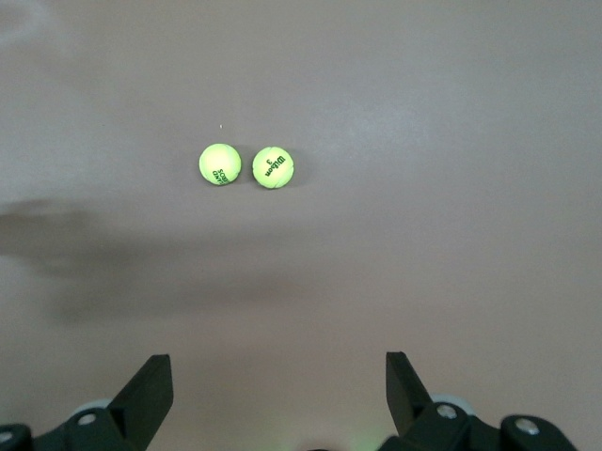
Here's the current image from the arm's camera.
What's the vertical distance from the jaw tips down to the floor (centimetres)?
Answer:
49.5 cm
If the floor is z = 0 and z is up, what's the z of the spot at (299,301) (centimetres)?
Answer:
0.0 cm
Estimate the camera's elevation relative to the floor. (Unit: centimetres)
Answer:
64.7 cm
